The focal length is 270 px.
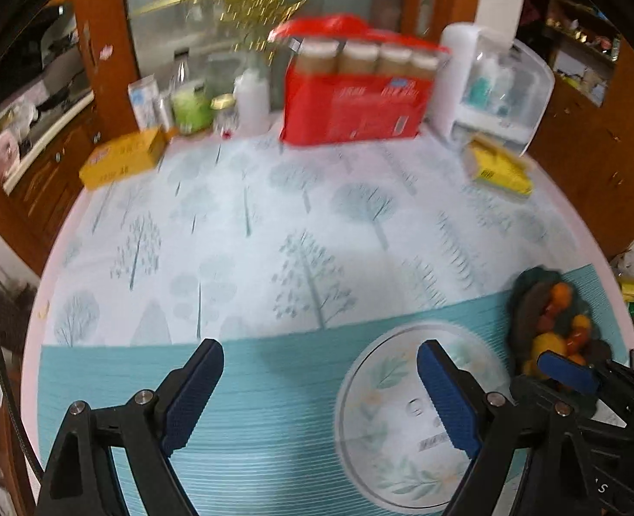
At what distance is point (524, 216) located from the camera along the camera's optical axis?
38.3 cm

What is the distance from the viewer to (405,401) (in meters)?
0.215

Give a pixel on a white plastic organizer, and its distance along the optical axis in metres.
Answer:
(505, 91), 0.393 metres

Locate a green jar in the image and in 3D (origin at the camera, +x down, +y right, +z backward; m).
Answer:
(191, 108), at (-0.287, -0.236, -0.407)

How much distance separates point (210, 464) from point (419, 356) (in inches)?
8.22

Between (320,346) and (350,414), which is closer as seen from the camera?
(350,414)

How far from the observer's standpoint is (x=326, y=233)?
32.8cm

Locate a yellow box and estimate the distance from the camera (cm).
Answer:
(122, 160), 37.5 cm

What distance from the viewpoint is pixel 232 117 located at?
45.6 centimetres

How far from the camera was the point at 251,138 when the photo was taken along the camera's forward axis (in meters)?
0.464

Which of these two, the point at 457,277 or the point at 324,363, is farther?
the point at 457,277

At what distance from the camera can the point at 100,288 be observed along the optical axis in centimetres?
26.5

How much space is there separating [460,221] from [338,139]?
25.0 cm

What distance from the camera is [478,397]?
0.220ft

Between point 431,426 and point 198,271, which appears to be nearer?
point 431,426

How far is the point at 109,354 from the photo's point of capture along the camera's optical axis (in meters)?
0.218

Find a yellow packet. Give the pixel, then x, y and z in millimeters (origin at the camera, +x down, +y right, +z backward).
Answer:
(498, 171), at (-159, 322, -374)

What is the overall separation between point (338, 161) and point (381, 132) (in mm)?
118

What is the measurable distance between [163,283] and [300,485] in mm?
261

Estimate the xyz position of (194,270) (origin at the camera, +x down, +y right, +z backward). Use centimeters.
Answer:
(1.3, -14.5, -29.0)

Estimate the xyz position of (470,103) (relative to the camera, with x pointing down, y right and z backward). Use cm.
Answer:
(-30.6, 29.6, -39.0)
